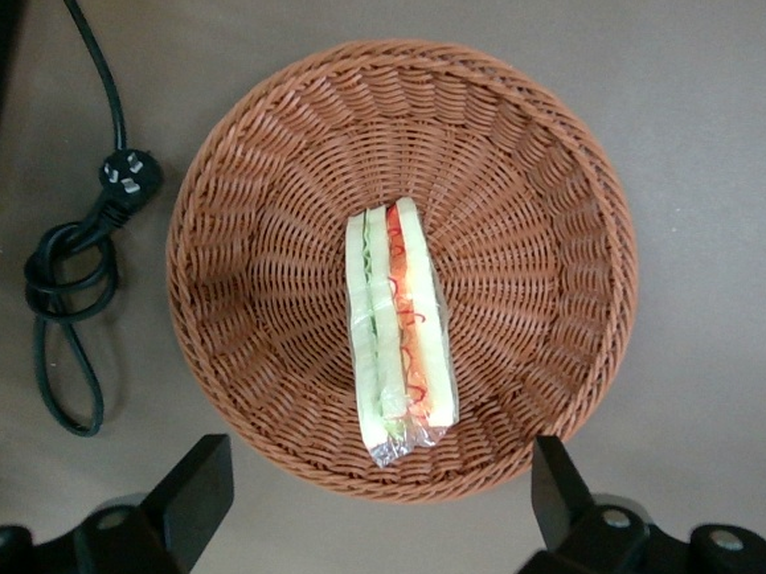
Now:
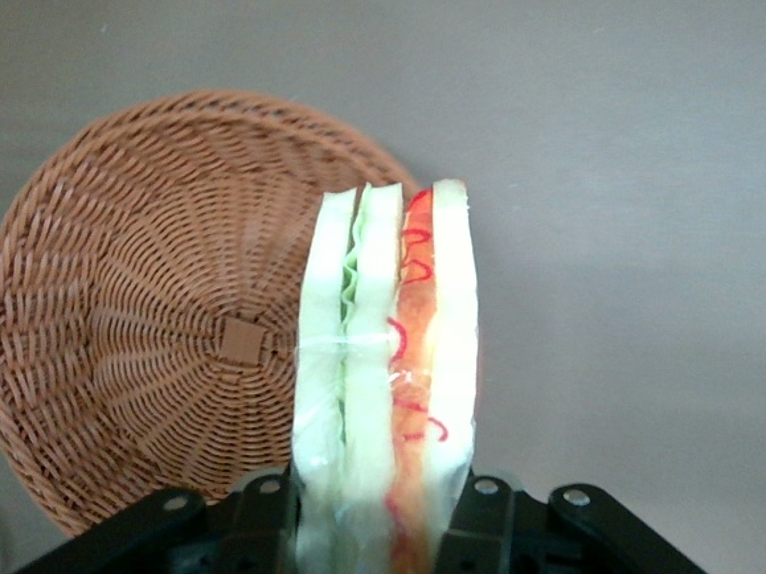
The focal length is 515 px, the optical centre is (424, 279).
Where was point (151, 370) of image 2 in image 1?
[301, 278]
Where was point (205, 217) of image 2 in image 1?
[401, 156]
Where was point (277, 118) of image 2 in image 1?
[522, 94]
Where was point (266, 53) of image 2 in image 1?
[499, 14]
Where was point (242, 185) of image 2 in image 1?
[444, 137]
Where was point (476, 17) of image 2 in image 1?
[704, 44]
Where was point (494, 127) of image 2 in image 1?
[681, 152]
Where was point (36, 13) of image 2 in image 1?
out of view
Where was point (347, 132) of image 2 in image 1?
[581, 128]
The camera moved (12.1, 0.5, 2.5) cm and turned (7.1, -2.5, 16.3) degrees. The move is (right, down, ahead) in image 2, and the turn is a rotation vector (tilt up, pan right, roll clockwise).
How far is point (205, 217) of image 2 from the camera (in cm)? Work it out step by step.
Match in image 1: (401, 156)
Lens distortion: small
With the camera's turn undone = (401, 156) rotated by (-7.1, 2.5, -16.3) degrees = (400, 229)
Shift in x = 400 - 205 = 195 px
Pixels from centre = 400 - 424 = -24 px
Depth = (focal length * move right - pixels from centre * move ahead) / shift = (515 * 12.1 - (-24) * 2.5) / 195 = (6231.5 - (-60)) / 195 = 6291.5 / 195 = 32.3 cm
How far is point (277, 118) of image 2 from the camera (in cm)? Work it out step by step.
Match in image 1: (522, 94)
Lens distortion: small
With the camera's turn undone = (522, 94) rotated by (-7.1, 2.5, -16.3) degrees = (495, 139)
Shift in x = 495 - 277 = 218 px
Pixels from centre = 495 - 424 = 71 px
Depth = (focal length * move right - pixels from centre * move ahead) / shift = (515 * 12.1 - 71 * 2.5) / 218 = (6231.5 - 177.5) / 218 = 6054 / 218 = 27.8 cm
